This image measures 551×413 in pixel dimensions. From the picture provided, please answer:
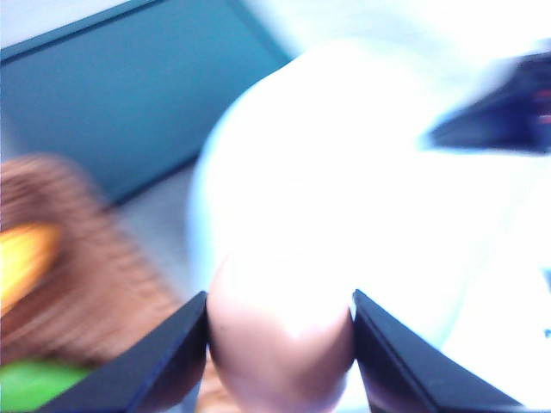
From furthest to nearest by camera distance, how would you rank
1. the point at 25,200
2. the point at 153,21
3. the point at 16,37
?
1. the point at 153,21
2. the point at 16,37
3. the point at 25,200

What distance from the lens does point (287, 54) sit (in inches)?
16.58

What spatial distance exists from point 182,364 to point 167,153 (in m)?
0.273

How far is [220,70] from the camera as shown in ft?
1.276

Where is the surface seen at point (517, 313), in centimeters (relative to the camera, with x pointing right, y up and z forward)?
(23.5, -10.9, 39.9)

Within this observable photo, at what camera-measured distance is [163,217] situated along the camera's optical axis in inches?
12.62

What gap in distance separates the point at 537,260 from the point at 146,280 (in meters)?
0.404

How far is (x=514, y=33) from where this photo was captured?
55.6 cm

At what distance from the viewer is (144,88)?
1.172 ft

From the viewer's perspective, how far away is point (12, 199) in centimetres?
25.8

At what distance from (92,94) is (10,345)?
207 mm

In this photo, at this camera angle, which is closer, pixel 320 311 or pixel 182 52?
pixel 320 311

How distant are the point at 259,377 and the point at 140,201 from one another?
0.831ft

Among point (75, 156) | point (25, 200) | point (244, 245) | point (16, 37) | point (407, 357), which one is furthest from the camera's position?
point (16, 37)

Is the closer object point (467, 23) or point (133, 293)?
point (133, 293)

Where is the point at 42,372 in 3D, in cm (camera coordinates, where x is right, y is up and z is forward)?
(-14.4, -9.8, 23.1)

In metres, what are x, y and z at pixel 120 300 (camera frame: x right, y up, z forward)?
(-0.116, -0.066, 0.275)

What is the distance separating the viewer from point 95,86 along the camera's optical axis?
34.3 centimetres

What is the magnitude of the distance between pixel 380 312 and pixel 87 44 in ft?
1.203

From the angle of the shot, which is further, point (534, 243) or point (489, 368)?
point (534, 243)

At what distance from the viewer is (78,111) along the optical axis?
331mm

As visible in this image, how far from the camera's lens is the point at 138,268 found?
0.249m

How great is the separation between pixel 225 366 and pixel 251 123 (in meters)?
0.182
